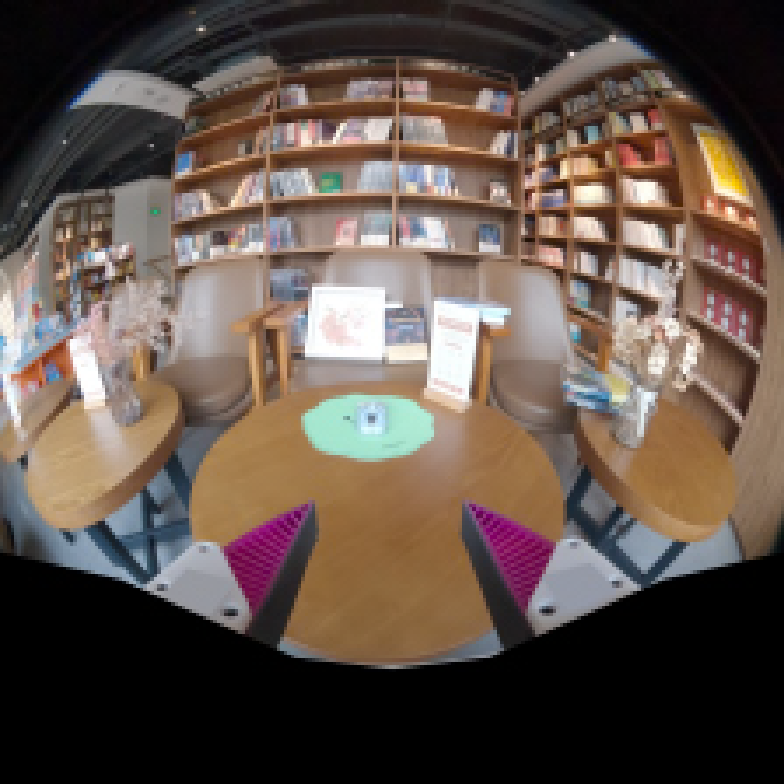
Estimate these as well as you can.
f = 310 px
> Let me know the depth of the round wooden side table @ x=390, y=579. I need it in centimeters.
30.5 centimetres
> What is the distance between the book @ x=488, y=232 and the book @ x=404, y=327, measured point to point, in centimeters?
137.4 centimetres
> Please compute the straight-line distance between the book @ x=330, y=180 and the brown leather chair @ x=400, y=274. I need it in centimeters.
125.8 centimetres
